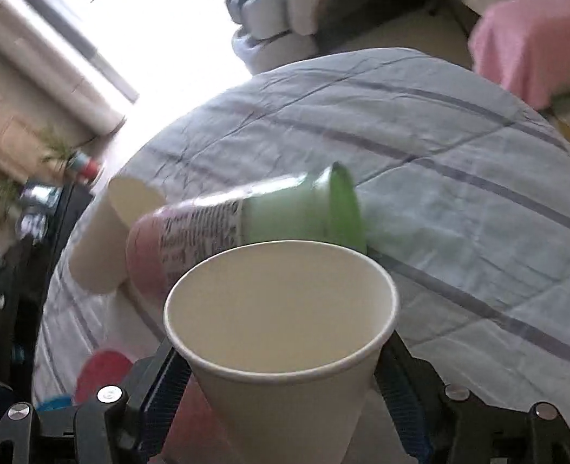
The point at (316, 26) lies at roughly one hundred thirty-four centimetres from the camera.
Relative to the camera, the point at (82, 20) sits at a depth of one hundred eighty-two centimetres.
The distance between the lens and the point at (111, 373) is fifteen centimetres.
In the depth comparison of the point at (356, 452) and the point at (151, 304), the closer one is the point at (356, 452).
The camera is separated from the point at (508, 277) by fourteen centimetres.
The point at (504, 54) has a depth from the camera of forty-eight centimetres.
